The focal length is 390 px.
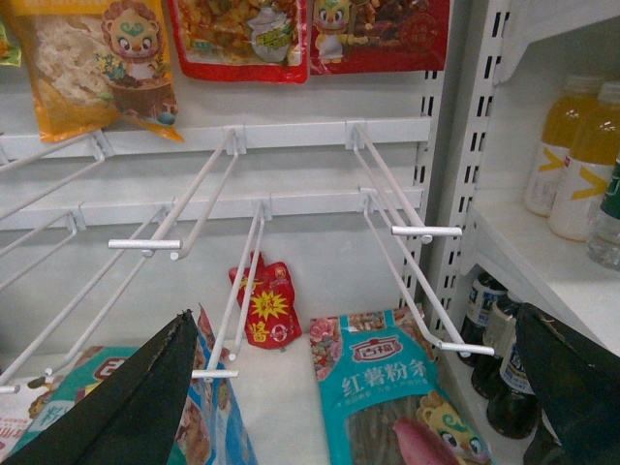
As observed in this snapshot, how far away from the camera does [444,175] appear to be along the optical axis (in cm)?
61.2

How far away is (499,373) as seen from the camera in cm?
58.5

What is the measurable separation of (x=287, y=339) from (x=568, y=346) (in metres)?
0.607

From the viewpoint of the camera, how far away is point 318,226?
0.597 meters

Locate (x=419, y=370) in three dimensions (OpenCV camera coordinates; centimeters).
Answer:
(14.2, 18.3, 55.4)

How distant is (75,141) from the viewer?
1.525ft

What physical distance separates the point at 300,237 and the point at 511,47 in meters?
0.373

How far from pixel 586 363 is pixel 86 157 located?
0.578 meters

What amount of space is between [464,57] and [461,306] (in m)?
0.405

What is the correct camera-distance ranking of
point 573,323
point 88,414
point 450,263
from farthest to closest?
point 450,263
point 573,323
point 88,414

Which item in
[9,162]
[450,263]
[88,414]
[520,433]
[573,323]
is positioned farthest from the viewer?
[450,263]

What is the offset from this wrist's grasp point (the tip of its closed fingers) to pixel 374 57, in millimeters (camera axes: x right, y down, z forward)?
(53, -230, 337)

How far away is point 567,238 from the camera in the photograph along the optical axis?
1.632ft

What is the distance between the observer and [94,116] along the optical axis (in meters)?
0.440

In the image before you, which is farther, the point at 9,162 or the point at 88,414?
the point at 9,162

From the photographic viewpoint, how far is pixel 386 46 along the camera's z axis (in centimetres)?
42.8

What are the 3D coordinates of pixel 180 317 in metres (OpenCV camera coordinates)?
(-0.033, 0.018, 0.094)

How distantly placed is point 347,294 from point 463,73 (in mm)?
379

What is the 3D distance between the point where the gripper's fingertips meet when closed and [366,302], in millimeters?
592

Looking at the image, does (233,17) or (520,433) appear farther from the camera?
(520,433)

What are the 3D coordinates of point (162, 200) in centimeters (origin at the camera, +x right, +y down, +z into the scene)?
(-21.4, -5.7, 53.0)

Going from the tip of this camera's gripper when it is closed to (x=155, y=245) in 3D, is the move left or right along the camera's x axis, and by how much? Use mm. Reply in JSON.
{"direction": "left", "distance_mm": 90}

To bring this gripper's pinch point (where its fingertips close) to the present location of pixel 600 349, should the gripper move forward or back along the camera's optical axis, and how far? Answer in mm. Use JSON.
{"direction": "back", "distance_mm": 20}

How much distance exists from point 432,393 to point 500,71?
0.435 metres

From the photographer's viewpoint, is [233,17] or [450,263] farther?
[450,263]

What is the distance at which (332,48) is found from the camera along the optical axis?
43.7 cm

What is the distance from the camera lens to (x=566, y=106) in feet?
1.583
